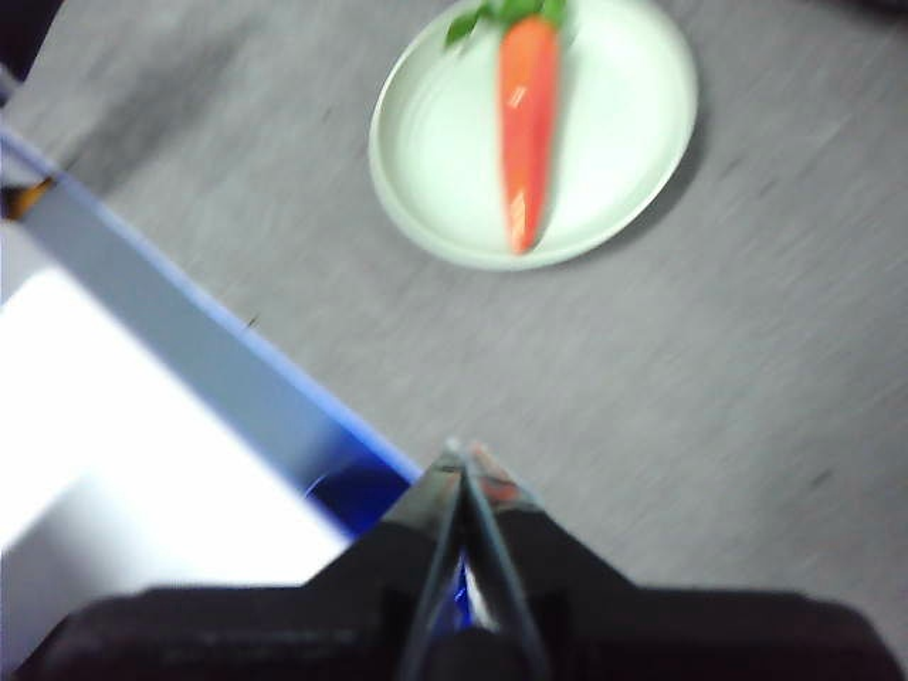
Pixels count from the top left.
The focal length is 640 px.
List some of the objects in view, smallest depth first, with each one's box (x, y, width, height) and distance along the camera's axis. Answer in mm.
orange toy carrot: [447, 0, 118, 254], 395 mm
light green plate: [369, 0, 328, 270], 409 mm

